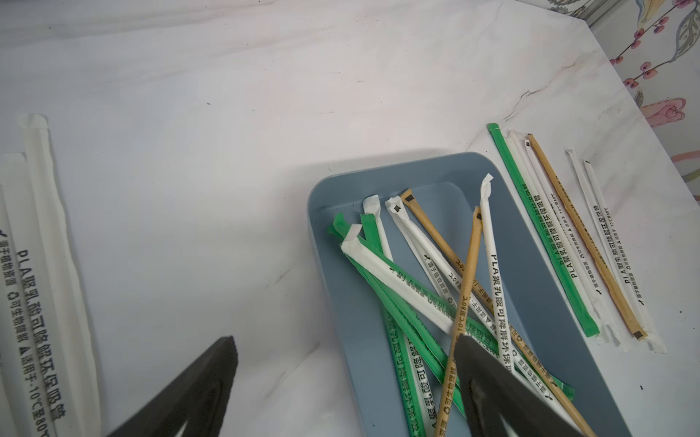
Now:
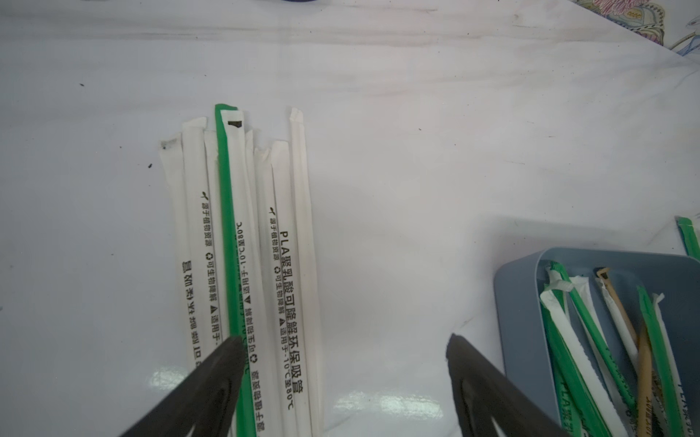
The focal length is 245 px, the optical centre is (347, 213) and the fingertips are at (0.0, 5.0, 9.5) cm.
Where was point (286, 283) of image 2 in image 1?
[30, 306]
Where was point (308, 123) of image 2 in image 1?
[56, 127]
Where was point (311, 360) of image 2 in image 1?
[74, 378]
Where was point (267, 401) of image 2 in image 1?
out of view
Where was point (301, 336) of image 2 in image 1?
[58, 357]
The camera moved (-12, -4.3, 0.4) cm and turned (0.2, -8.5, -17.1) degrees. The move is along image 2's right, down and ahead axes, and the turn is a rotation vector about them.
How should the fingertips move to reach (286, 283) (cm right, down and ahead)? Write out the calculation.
In image 1: (30, 306)
Lens distortion: small
With the camera's turn undone = (30, 306) rotated by (-0.2, 8.5, 17.1) degrees = (101, 215)
Parallax in x = 101 - 286 = -185 px
Pixels from centre = 101 - 347 = -246 px
Depth = (focal length * move right - pixels from centre * move ahead) / parallax = (245 * (-12) - (-246) * 0.4) / (-185) = (-2940 - (-98.4)) / (-185) = -2841.6 / (-185) = 15.4 cm
Right of the camera ~ -3.8 cm
Down from the camera ~ 4.1 cm
Offset = (right, down, depth) - fingertips = (-3.8, 4.1, 15.4) - (0.0, 5.0, 9.5) = (-3.8, -0.9, 5.9) cm
Would the fingertips close on that exact spot? no
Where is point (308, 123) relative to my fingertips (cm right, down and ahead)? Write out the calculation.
In image 1: (56, 127)
Lens distortion: small
With the camera's turn undone = (56, 127) rotated by (-0.2, 8.5, 17.1) degrees = (162, 74)
Parallax in x = 162 - 308 = -146 px
Pixels from centre = 162 - 347 = -185 px
Depth = (focal length * move right - pixels from centre * move ahead) / parallax = (245 * (-12) - (-185) * 0.4) / (-146) = (-2940 - (-74)) / (-146) = -2866 / (-146) = 19.6 cm
Right of the camera ~ -3.1 cm
Down from the camera ~ -6.8 cm
Offset = (right, down, depth) - fingertips = (-3.1, -6.8, 19.6) - (0.0, 5.0, 9.5) = (-3.1, -11.8, 10.1) cm
Would the fingertips close on that exact spot? no
